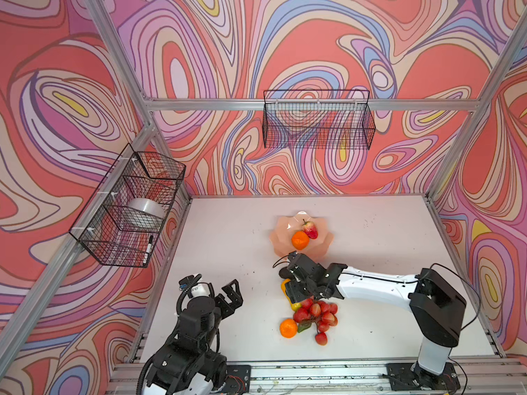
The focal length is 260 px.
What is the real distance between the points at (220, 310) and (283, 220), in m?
0.52
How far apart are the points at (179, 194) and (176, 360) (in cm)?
88.6
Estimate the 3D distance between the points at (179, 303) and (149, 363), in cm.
13.3
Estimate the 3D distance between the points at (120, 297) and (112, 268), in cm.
9.9
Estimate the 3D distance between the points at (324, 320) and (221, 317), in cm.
31.4
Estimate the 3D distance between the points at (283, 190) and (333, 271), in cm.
69.7
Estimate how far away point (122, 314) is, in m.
0.81
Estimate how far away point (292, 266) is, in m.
0.68
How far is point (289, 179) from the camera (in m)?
1.22
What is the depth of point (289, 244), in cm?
103.9
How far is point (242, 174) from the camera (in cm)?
118.5
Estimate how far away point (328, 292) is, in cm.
62.1
